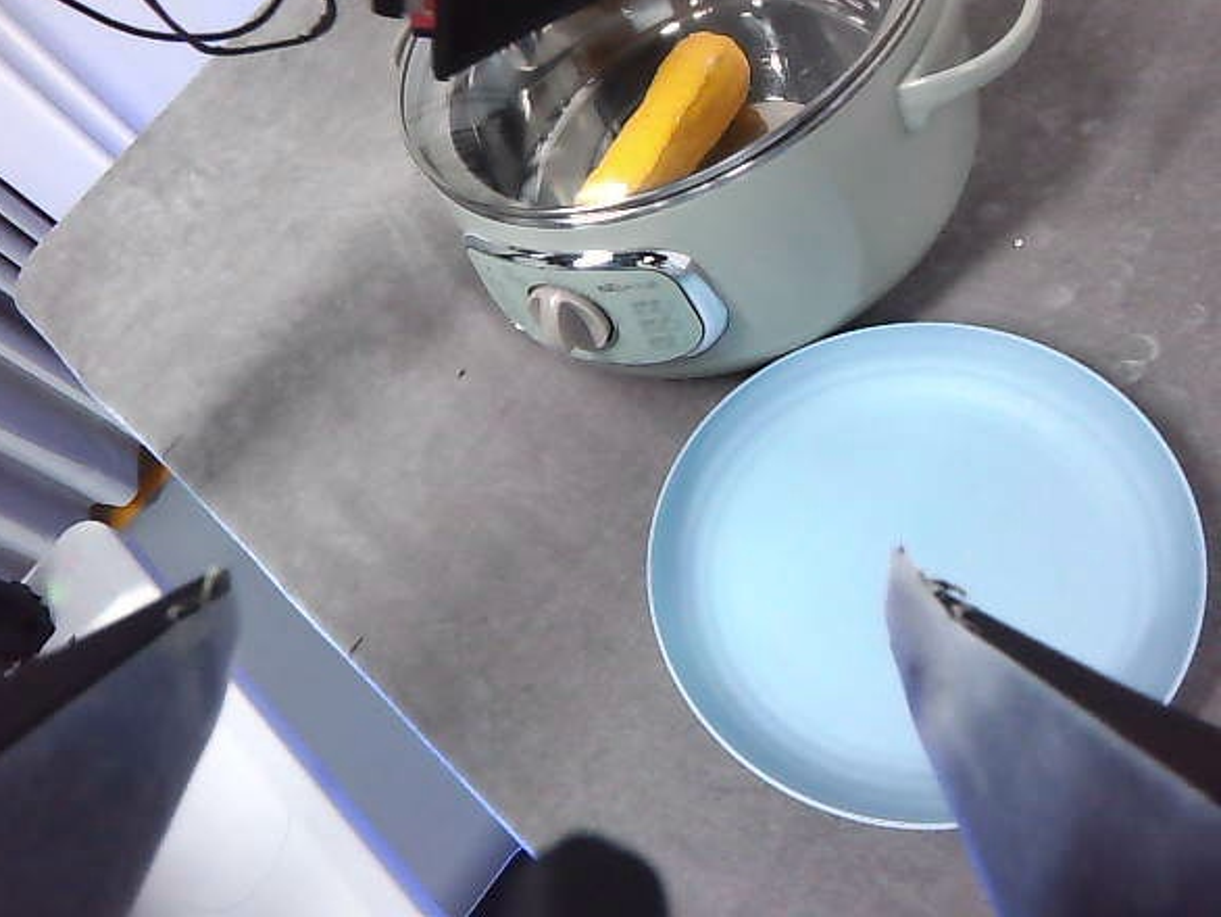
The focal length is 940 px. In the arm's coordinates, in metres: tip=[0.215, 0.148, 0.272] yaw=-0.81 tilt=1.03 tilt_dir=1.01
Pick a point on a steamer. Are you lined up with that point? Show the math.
Steamer: pixel (782, 251)
Spot straight below the gripper: (834, 887)
Offset right in the picture ≈ 0.025 m (measured in the arm's xy plane; from this camera angle, the point appears left of the landing spot)
Offset up in the picture ≈ 0.208 m
Picture right, in the arm's axes = (cos(yaw), sin(yaw)) = (cos(-0.81), sin(-0.81)) = (0.689, -0.724)
Picture up, in the arm's axes = (-sin(yaw), cos(yaw)) = (0.724, 0.689)
Move = offset right * picture right + offset up * picture up = 0.025 * (0.689, -0.724) + 0.208 * (0.724, 0.689) = (0.168, 0.125) m
Target = tip + move = (0.215, 0.148) + (0.168, 0.125) = (0.383, 0.273) m
Distance to move = sqrt(0.168^2 + 0.125^2) = 0.209 m
Lined up (within 0.02 m)? 0.209 >= 0.02, so no
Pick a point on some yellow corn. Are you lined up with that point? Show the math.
Yellow corn: pixel (669, 117)
Spot straight below the gripper: (834, 887)
Offset right in the picture ≈ -0.015 m
Offset up in the picture ≈ 0.310 m
Picture right, in the arm's axes = (cos(yaw), sin(yaw)) = (cos(-0.81), sin(-0.81)) = (0.689, -0.724)
Picture up, in the arm's axes = (-sin(yaw), cos(yaw)) = (0.724, 0.689)
Move = offset right * picture right + offset up * picture up = -0.015 * (0.689, -0.724) + 0.310 * (0.724, 0.689) = (0.214, 0.224) m
Target = tip + move = (0.215, 0.148) + (0.214, 0.224) = (0.429, 0.372) m
Distance to move = sqrt(0.214^2 + 0.224^2) = 0.310 m
Lined up (within 0.02 m)? 0.310 >= 0.02, so no
